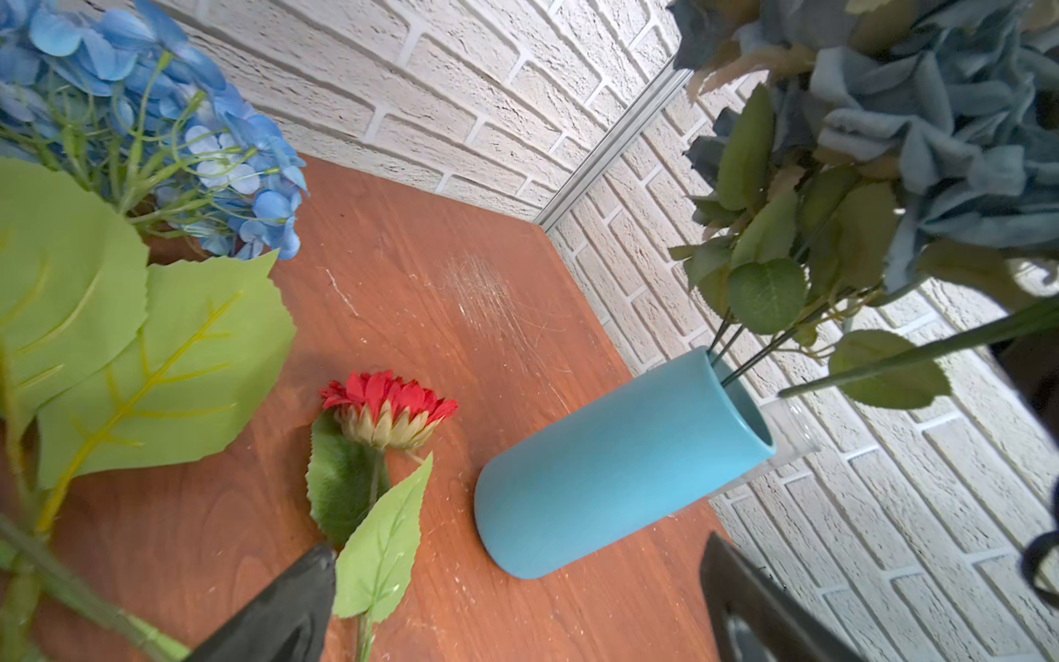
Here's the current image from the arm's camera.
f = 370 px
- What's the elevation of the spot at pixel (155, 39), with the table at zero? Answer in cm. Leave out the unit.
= 11.9
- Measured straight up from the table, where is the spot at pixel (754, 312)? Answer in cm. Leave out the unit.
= 25.3
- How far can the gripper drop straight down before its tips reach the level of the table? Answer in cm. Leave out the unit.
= 19.1
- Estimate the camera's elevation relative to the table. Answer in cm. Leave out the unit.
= 27.0
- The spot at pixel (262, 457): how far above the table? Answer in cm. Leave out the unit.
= 0.0
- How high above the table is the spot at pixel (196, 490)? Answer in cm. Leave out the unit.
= 0.0
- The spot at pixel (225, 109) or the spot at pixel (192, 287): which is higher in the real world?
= spot at pixel (225, 109)
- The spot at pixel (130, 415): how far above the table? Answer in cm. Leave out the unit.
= 4.4
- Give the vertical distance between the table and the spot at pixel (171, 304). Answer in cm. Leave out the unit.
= 6.5
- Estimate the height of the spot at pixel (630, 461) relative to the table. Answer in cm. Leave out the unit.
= 15.2
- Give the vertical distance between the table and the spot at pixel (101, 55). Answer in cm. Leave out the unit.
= 10.8
